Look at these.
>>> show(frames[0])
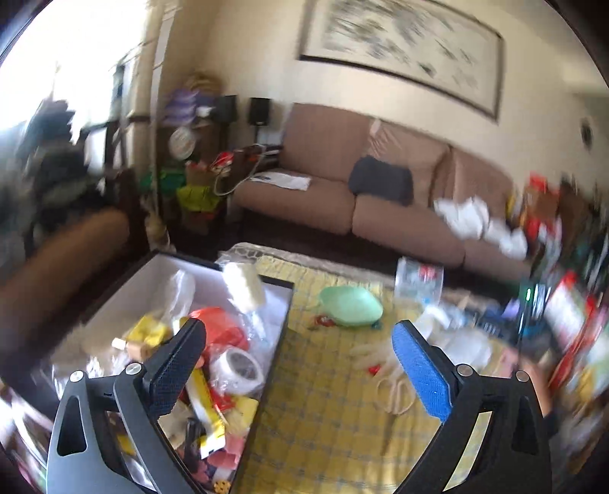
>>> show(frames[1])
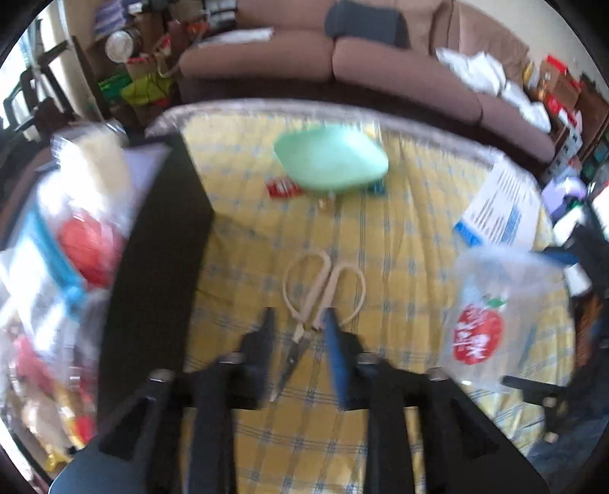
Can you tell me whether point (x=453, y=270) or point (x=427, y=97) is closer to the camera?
point (x=453, y=270)
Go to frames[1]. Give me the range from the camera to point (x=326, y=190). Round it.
I'd say 24 cm.
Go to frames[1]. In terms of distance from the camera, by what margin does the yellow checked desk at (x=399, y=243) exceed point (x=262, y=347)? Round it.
By about 15 cm.
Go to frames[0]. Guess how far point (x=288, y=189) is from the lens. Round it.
Close to 115 cm.
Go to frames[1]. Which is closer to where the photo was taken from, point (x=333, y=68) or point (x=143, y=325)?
Should be point (x=143, y=325).
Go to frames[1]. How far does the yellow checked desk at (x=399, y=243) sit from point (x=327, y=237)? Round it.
It comes to 8 cm.
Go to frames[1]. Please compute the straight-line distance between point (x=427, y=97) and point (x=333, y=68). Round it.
The distance is about 37 cm.
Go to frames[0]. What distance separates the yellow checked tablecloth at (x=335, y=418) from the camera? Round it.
29 cm or so.
